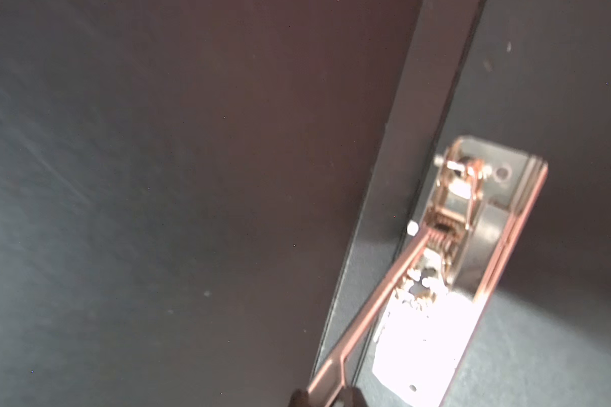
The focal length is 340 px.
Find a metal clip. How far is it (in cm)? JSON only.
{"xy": [433, 292], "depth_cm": 12.4}
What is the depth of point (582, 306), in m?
0.104
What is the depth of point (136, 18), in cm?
8.0
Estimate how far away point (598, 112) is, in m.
0.096
